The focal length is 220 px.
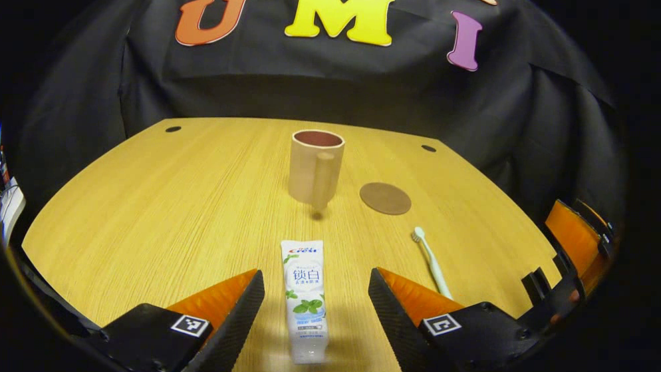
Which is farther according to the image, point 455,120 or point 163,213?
point 455,120

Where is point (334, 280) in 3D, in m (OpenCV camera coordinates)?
(0.006, 0.116, 0.209)

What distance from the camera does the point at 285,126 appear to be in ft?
2.182

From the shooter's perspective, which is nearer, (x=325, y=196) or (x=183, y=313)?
(x=183, y=313)

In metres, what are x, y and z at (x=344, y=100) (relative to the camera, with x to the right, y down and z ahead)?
(0.056, -0.363, 0.735)

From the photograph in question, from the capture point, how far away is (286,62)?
2.063 feet

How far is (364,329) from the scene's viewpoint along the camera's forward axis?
0.159 m

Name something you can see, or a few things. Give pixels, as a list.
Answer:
- flat toothpaste [306,301]

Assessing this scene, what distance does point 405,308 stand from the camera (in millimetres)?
90

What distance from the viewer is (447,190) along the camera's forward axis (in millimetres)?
438

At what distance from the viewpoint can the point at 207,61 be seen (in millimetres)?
569

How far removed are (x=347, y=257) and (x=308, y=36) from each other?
774 millimetres

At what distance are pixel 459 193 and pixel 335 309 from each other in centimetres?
41.3

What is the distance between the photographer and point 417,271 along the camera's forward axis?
230 mm

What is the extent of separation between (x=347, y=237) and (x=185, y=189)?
0.277 metres

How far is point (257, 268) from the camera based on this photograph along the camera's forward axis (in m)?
0.207

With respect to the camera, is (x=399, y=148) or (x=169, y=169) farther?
(x=399, y=148)

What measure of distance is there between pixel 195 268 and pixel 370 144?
56.5 centimetres
